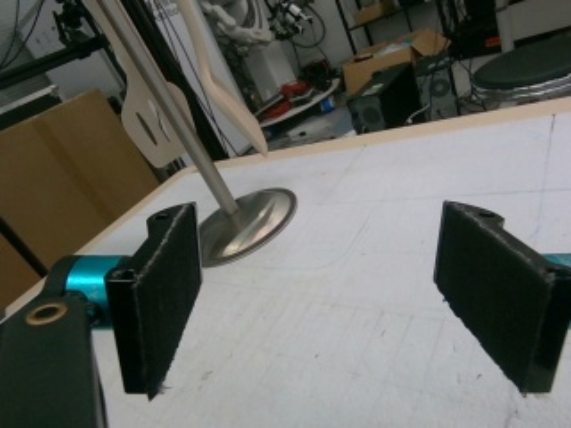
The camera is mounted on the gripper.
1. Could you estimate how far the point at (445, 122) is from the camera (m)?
0.454 metres, roughly.
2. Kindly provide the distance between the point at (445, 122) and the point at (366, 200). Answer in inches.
Roughly 6.3 inches in a straight line.
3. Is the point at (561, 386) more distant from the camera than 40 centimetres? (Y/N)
N
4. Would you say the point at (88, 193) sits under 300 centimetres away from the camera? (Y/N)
Y
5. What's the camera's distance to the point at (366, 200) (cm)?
It's roughly 38.1 centimetres from the lens.
